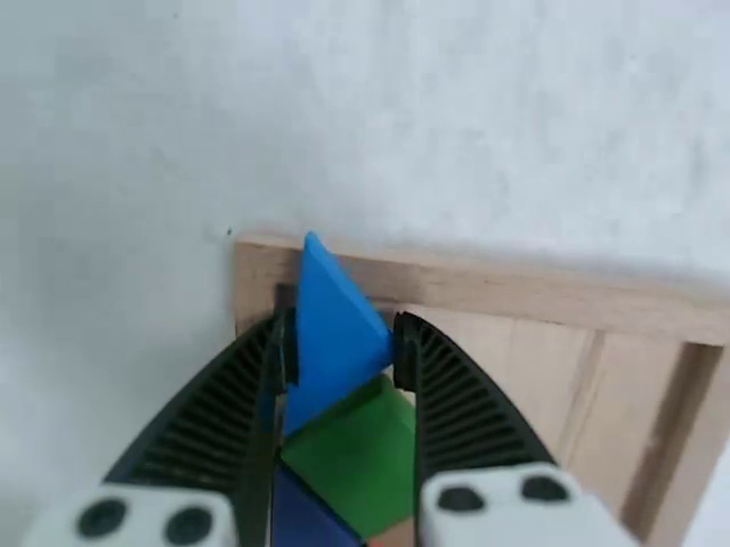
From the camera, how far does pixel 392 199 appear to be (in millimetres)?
126

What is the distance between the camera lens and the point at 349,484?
0.478 ft

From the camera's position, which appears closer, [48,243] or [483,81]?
[483,81]

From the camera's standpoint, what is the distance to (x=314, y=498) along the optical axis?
148mm

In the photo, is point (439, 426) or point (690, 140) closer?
point (439, 426)

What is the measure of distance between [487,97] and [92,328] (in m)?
0.122

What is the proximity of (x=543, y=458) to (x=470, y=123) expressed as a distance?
0.241 ft

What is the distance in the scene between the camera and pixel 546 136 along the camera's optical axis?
11.8cm

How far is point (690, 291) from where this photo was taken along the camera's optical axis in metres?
0.128

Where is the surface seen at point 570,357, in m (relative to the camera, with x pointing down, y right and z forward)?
(0.023, 0.053, 0.141)

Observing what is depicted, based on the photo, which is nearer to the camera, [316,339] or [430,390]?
[430,390]

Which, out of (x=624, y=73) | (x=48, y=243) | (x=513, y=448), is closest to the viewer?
(x=513, y=448)

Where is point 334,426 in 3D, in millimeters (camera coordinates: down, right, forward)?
(41, -12, 139)

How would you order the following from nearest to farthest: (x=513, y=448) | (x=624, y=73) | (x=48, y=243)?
(x=513, y=448) → (x=624, y=73) → (x=48, y=243)

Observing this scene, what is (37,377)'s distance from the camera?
0.152m

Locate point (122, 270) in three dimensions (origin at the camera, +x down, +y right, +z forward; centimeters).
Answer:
(-0.1, -6.9, 13.9)

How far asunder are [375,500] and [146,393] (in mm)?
73

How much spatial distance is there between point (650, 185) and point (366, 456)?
100 mm

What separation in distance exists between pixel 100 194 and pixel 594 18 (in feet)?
0.406

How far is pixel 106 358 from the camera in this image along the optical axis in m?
0.149

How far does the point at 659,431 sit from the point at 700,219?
0.201 ft

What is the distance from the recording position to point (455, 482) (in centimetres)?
8.0

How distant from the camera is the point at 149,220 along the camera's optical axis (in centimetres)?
13.4
